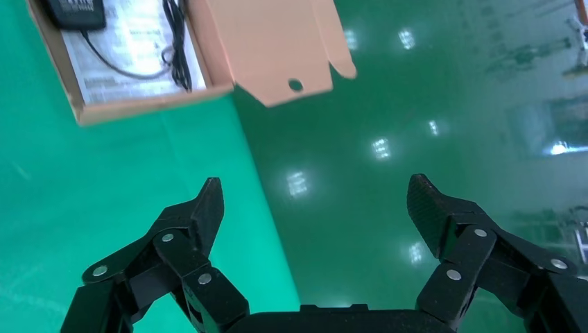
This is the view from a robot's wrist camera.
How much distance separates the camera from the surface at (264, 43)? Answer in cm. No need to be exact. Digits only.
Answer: 43
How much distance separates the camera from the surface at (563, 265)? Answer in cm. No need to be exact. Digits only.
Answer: 9
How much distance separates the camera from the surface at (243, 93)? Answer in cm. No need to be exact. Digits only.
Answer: 46
